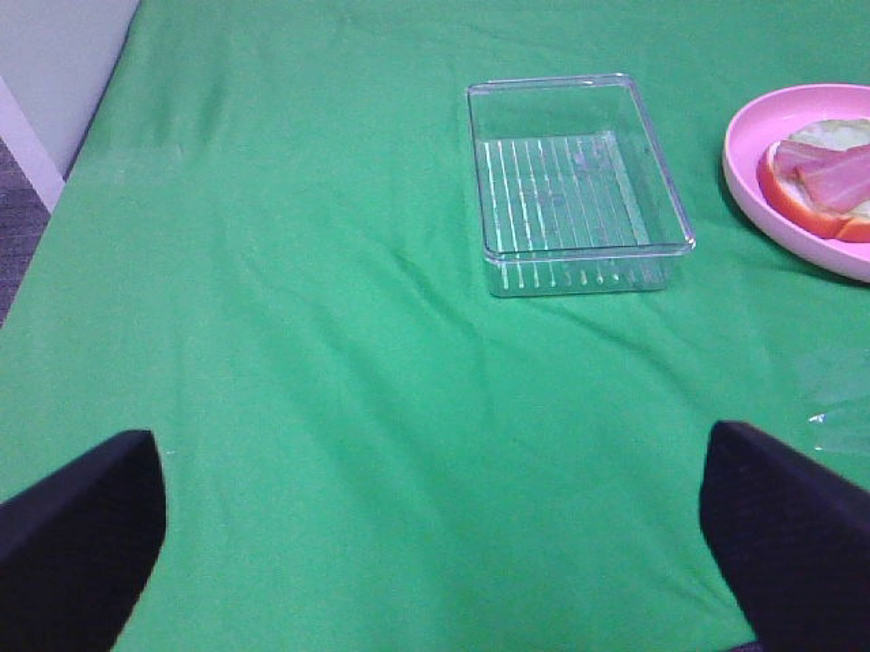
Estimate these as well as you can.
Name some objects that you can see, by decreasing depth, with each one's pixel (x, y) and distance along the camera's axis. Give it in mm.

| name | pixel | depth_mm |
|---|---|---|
| pink plate | [768, 118] | 547 |
| pink bacon slice | [789, 155] | 503 |
| bread slice | [785, 194] | 484 |
| pink bacon slice | [839, 181] | 476 |

